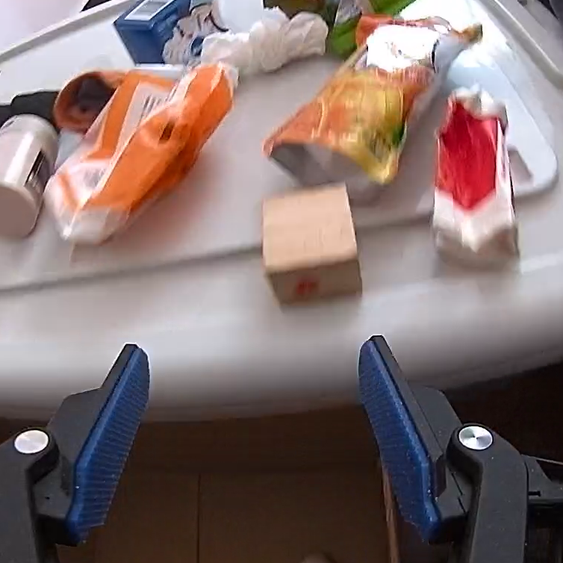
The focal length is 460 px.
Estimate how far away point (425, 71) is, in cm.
20.4
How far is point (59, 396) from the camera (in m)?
0.197
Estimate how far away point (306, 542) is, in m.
0.406
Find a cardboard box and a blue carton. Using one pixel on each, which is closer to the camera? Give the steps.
Cardboard box: at (308, 234), depth ≈ 17.1 cm
Blue carton: at (163, 29), depth ≈ 30.3 cm
Compare the depths: 17.1 < 30.3
Answer: cardboard box
